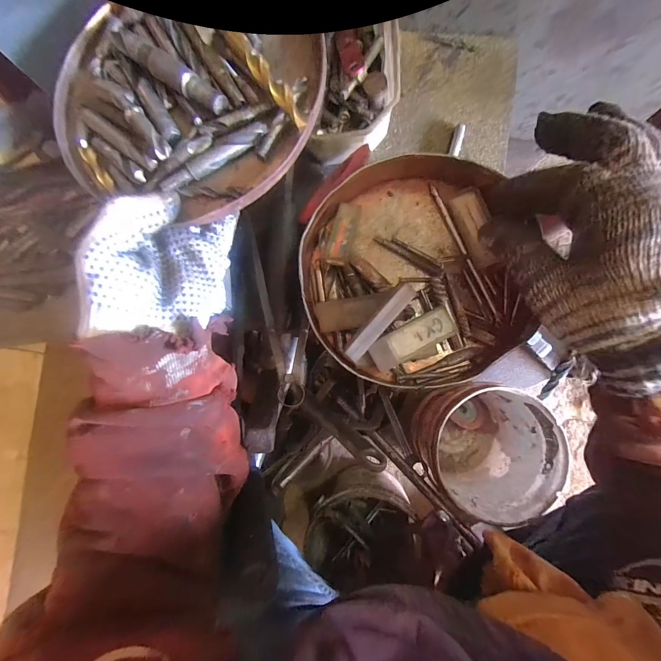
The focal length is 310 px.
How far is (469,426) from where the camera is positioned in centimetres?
59.6

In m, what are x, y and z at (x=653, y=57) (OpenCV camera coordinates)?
(0.365, -0.309, 0.352)

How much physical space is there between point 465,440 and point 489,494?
4.69 inches

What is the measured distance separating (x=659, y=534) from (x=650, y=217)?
234 mm

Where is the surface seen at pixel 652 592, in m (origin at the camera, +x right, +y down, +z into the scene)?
(0.237, 0.193, 0.228)

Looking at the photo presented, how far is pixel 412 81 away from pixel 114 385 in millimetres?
434

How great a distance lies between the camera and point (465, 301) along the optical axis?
0.299 meters

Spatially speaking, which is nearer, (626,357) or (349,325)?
(626,357)

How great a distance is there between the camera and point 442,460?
621mm

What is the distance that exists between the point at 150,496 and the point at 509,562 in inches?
11.42

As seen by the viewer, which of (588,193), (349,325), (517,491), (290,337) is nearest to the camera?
(588,193)

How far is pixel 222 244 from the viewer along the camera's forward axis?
243 mm

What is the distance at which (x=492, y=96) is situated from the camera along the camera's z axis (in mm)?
359

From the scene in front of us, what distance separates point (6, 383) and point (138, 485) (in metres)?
0.737

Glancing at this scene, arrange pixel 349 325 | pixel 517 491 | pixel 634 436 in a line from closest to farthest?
pixel 634 436 < pixel 349 325 < pixel 517 491

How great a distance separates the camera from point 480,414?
608mm

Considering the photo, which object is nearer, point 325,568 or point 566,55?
point 566,55

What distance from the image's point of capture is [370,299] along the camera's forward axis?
28.0cm

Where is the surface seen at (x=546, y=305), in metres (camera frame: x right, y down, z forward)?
(0.141, -0.016, 0.203)

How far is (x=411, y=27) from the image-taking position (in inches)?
14.30

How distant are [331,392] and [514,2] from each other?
0.594 meters

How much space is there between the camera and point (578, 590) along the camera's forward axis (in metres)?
0.250

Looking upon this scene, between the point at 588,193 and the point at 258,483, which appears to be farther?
the point at 258,483
